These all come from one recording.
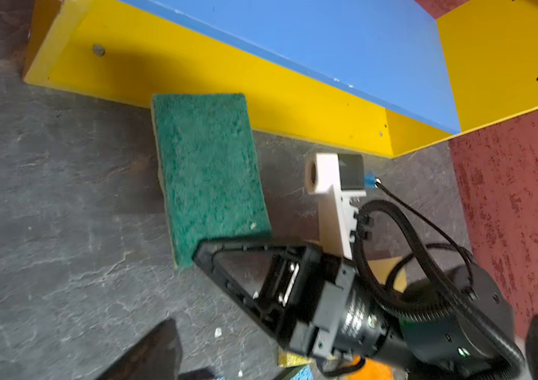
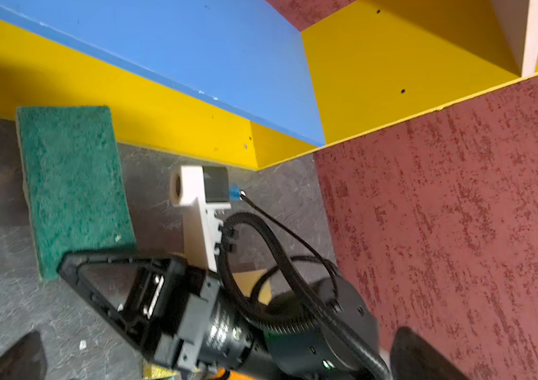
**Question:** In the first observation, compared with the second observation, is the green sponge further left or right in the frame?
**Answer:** Right

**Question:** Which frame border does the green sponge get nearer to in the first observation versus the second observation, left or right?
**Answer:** Right

